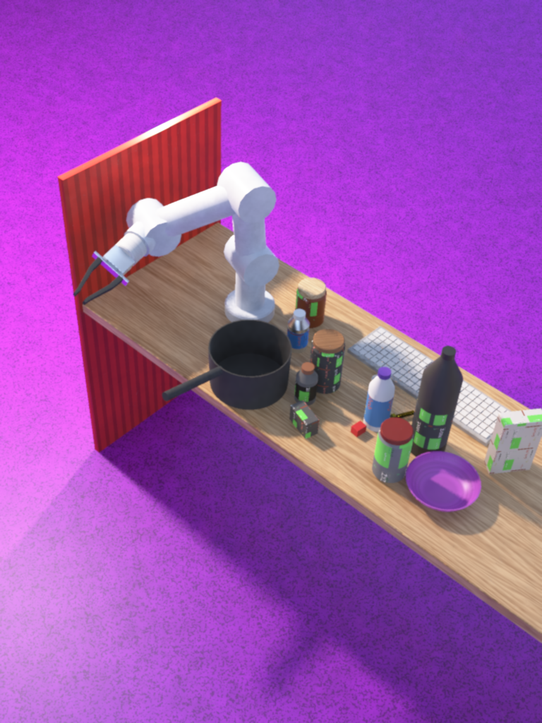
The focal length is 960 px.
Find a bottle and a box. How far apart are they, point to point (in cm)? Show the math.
Bottle: pixel (306, 384), depth: about 226.9 cm
Box: pixel (304, 419), depth: about 222.3 cm
Difference in the image plane: about 8.1 cm
Depth difference = 226.9 - 222.3 = 4.6 cm
Straight-line distance = sqrt(difference in the image plane^2 + depth difference^2) = sqrt(8.1^2 + 4.6^2) = 9.3 cm
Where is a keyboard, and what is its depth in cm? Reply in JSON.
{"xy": [408, 377], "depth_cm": 238.2}
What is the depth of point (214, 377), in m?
2.226
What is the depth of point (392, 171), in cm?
415.1
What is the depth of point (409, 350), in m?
2.451
